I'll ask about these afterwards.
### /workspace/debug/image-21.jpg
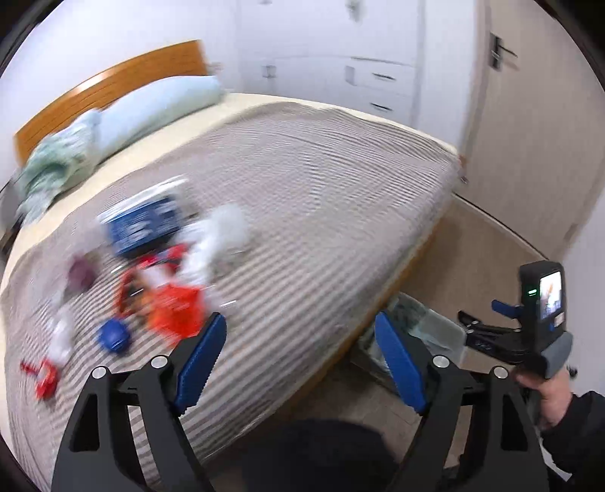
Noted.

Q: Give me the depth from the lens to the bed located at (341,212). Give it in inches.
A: 15.0 inches
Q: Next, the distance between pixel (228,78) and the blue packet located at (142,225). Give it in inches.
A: 83.1 inches
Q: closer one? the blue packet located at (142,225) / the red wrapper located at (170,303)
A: the red wrapper
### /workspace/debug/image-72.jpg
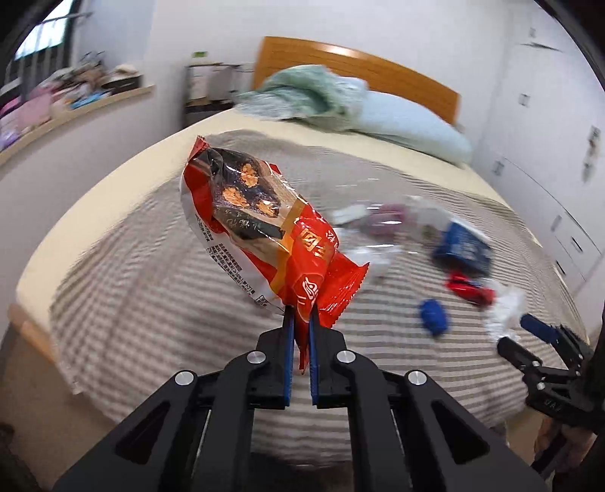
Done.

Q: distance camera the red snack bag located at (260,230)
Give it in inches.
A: 4.1 inches
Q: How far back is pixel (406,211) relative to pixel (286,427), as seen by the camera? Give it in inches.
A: 6.9 inches
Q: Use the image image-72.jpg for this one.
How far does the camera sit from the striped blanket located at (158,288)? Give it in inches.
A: 8.7 inches
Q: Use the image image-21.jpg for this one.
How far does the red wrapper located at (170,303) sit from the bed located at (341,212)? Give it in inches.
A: 11.4 inches
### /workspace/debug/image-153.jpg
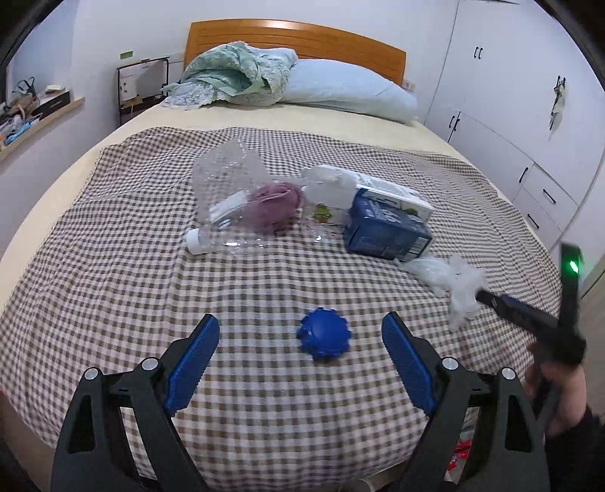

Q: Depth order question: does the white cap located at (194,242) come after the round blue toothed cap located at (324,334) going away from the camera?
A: yes
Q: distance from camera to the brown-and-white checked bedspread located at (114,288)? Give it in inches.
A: 8.0 inches
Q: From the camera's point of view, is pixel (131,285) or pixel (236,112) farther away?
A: pixel (236,112)
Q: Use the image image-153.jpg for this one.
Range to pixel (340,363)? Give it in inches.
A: 7.9 inches
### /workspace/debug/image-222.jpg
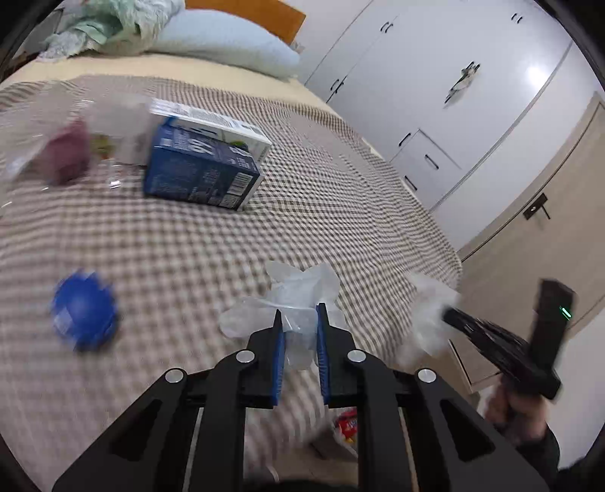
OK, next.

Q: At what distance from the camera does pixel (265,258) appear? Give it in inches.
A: 8.8 inches
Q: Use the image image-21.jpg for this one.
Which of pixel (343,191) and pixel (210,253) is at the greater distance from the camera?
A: pixel (343,191)
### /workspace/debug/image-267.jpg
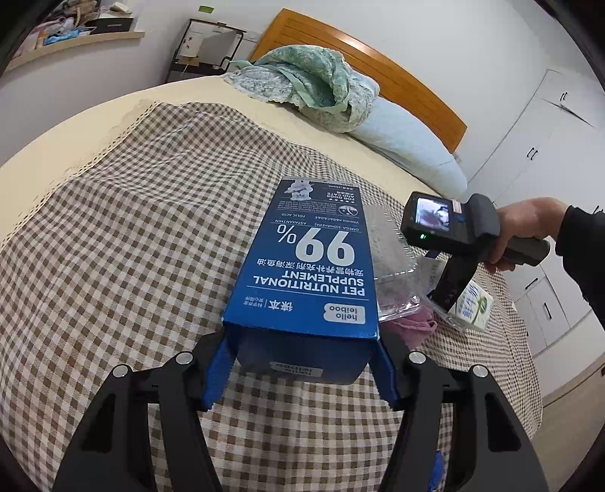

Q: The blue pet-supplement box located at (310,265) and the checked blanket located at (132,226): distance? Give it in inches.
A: 6.6 inches
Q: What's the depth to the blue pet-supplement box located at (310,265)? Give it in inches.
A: 4.0 inches
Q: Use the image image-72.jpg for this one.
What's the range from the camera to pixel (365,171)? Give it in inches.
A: 24.2 inches
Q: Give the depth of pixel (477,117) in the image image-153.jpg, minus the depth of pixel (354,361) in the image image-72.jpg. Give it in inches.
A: 41.7 inches
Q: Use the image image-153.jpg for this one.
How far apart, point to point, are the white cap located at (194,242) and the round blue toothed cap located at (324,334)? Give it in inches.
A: 6.9 inches
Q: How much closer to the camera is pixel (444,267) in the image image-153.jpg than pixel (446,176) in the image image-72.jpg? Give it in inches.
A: 24.3 inches
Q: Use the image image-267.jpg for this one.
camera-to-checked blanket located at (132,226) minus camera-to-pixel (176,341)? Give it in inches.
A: 1.2 inches
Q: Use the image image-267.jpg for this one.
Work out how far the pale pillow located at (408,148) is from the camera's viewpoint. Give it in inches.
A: 36.4 inches
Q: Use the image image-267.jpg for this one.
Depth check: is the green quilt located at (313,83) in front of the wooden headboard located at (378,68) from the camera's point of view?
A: yes
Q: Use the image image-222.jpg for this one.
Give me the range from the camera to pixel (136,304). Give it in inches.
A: 5.1 inches
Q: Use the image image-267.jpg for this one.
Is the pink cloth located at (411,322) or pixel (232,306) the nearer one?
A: pixel (232,306)
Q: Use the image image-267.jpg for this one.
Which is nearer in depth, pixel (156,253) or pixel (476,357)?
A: pixel (156,253)
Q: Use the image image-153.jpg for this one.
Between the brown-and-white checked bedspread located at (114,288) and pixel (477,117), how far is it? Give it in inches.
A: 82.2 inches
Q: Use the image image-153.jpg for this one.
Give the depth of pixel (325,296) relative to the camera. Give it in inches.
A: 9.9 inches
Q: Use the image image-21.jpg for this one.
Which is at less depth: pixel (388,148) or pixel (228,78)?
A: pixel (388,148)
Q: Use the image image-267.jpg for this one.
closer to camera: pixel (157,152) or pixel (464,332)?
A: pixel (157,152)
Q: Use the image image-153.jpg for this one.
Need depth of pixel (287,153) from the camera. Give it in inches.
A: 20.3 inches
